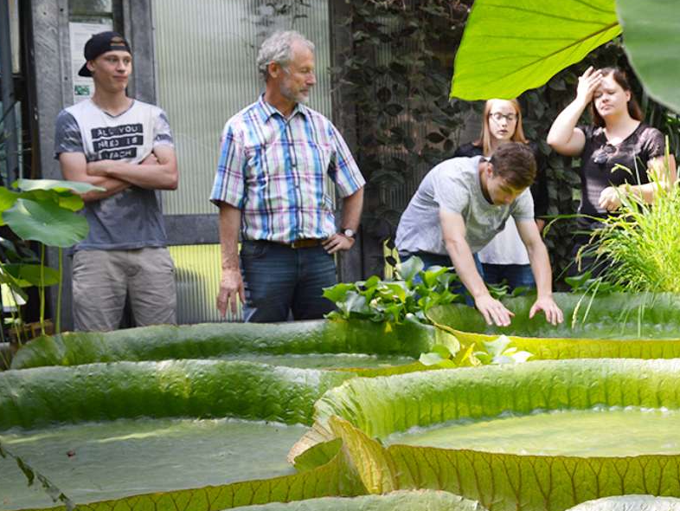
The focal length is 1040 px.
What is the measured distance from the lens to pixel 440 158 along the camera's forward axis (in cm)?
518

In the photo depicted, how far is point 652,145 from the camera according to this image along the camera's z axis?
346 centimetres

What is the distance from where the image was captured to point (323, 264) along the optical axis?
338cm

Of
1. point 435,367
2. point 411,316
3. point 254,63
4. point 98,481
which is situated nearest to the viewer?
point 98,481

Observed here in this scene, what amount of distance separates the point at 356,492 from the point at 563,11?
1.91 ft

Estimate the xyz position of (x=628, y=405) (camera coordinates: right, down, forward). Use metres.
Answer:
(0.50, 0.26, 1.77)

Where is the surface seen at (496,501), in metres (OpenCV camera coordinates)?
(0.17, 0.27, 1.11)

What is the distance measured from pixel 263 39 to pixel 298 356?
8.76ft

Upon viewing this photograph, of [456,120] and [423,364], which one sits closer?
[423,364]

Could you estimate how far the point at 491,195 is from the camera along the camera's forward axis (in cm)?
314

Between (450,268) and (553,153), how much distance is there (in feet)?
9.82

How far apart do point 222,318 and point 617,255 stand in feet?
6.88

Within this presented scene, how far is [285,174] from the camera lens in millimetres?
3349

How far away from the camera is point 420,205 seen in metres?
3.36

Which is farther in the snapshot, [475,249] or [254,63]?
[254,63]

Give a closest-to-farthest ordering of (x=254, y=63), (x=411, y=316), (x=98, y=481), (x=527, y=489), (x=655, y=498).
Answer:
(x=655, y=498) < (x=527, y=489) < (x=98, y=481) < (x=411, y=316) < (x=254, y=63)

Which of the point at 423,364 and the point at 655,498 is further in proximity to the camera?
the point at 423,364

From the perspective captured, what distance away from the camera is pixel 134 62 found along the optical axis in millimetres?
4605

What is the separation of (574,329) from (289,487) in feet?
6.01

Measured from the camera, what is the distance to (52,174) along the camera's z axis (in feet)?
14.5

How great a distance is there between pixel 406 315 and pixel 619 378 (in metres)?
0.78

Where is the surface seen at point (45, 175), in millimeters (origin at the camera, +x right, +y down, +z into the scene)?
(-1235, -335, 4447)

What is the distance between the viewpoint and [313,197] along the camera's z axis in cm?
336
